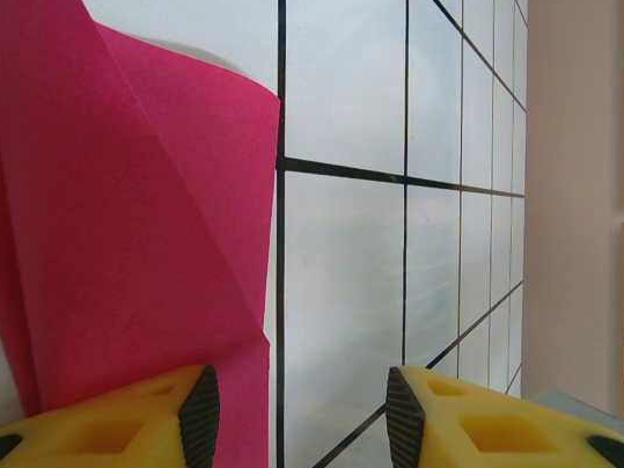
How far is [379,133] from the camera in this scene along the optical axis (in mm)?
189

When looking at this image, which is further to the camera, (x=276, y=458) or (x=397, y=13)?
(x=397, y=13)

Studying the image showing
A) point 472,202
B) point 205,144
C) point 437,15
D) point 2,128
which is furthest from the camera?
point 472,202

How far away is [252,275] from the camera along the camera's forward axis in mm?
118

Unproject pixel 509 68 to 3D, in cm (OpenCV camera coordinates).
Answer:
(19.3, -16.1, 44.5)

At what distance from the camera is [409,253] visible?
223 mm

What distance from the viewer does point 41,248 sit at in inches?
2.82

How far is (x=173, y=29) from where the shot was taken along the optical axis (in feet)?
0.315

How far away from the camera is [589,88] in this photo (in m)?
0.565

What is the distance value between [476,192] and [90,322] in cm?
31.0

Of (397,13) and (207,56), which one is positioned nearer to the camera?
(207,56)

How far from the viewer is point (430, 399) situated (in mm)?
76

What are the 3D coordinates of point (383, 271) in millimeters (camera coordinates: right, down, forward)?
(30, 16, 197)

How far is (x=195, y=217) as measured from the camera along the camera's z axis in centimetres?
9.7

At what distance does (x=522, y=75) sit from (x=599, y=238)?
22.1 cm

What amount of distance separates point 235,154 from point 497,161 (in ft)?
1.137

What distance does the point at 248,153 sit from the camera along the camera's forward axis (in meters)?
0.112

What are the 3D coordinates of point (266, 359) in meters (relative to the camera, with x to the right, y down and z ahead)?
(-0.012, 0.033, 0.123)

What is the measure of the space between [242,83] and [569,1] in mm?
630

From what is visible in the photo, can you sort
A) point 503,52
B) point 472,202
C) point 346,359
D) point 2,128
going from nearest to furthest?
point 2,128 < point 346,359 < point 472,202 < point 503,52

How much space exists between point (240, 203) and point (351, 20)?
0.308 feet

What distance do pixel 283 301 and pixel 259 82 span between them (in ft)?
0.204

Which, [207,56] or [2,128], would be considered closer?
[2,128]
